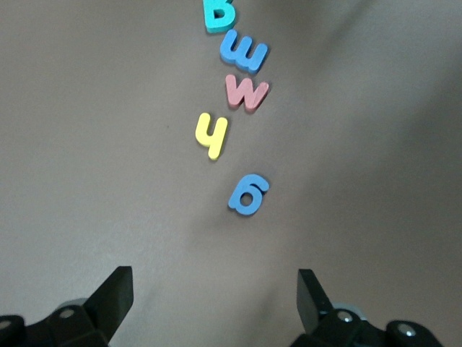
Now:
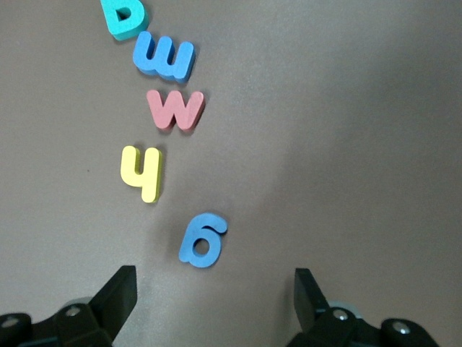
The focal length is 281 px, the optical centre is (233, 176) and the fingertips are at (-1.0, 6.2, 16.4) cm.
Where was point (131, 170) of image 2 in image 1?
[203, 131]
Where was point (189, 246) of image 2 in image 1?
[238, 197]
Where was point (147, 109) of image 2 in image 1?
[223, 88]
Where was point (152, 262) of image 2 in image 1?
[205, 204]
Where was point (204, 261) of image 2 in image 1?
[247, 210]
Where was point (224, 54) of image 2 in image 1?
[290, 58]
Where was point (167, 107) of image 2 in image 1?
[239, 89]
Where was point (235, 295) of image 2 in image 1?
[265, 241]
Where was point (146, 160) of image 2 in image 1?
[217, 126]
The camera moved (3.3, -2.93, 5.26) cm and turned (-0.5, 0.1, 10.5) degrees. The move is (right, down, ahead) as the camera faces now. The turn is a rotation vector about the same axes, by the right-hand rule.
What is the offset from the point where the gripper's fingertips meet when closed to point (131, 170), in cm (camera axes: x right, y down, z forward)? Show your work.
Match in image 1: (203, 131)
Lens distortion: small
Corrected for the turn = (203, 131) rotated by (0.5, -0.1, -10.5) degrees = (195, 135)
Disparity in x = 195 − 131 = 64 px
Pixels from centre = 195 − 233 = -38 px
Depth = (focal length × move right − pixels from centre × move ahead) / disparity = (281 × 3.3 − (-38) × 5.26) / 64 = (927.3 − (-199.88)) / 64 = 1127.18 / 64 = 17.6 cm
Right of the camera = (x − centre x) × depth / focal length = (131 − 233) × 17.6 / 281 = -6.4 cm
Down from the camera = (y − centre y) × depth / focal length = (170 − 176) × 17.6 / 281 = -0.4 cm
Offset = (right, down, depth) − fingertips = (-6.4, -0.4, 17.6) − (-1.0, 6.2, 16.4) = (-5.4, -6.6, 1.2) cm
Would the fingertips close on that exact spot? no
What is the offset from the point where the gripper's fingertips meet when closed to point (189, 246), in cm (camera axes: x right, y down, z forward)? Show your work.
Match in image 1: (238, 197)
Lens distortion: small
Corrected for the turn = (238, 197) rotated by (0.5, -0.1, -10.5) degrees = (241, 193)
Disparity in y = 193 − 246 = -53 px
Pixels from centre = 193 − 176 = 17 px
Depth = (focal length × move down − pixels from centre × move ahead) / disparity = (281 × (-2.93) − 17 × 5.26) / (-53) = (-823.33 − 89.42) / (-53) = -912.75 / (-53) = 17.2 cm
Right of the camera = (x − centre x) × depth / focal length = (189 − 233) × 17.2 / 281 = -2.7 cm
Down from the camera = (y − centre y) × depth / focal length = (246 − 176) × 17.2 / 281 = 4.3 cm
Offset = (right, down, depth) − fingertips = (-2.7, 4.3, 17.2) − (-1.0, 6.2, 16.4) = (-1.7, -1.9, 0.8) cm
Would the fingertips close on that exact spot? no
